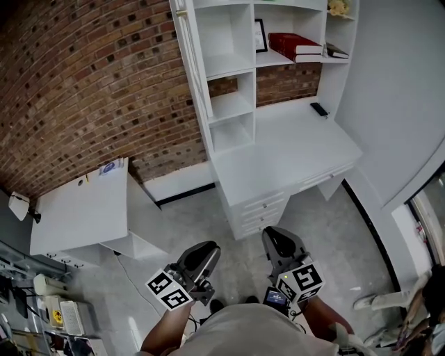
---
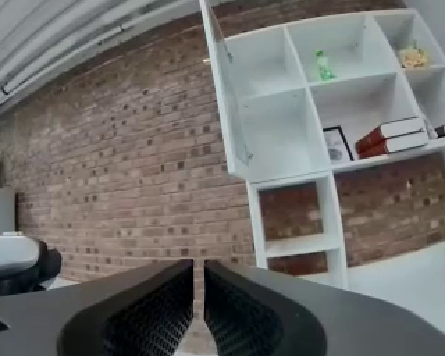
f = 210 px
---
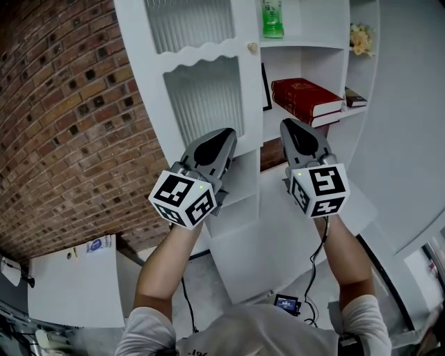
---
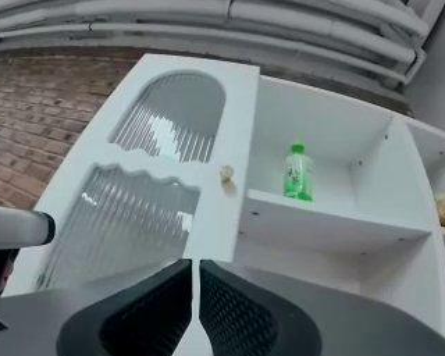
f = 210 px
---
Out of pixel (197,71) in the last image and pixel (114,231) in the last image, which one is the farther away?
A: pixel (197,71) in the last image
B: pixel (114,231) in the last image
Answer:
A
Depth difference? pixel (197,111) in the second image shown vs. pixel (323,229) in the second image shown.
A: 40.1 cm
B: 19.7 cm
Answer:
B
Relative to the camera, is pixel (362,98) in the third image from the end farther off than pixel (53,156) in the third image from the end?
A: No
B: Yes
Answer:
A
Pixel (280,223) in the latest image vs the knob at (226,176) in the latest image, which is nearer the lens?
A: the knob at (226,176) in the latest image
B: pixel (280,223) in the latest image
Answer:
A
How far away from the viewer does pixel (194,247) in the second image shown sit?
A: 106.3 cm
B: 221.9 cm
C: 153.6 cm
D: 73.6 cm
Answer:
A
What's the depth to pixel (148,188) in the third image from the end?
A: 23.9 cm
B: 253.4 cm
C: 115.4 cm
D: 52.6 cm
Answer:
C
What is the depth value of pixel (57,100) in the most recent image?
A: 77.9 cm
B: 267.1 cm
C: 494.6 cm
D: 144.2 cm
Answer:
A
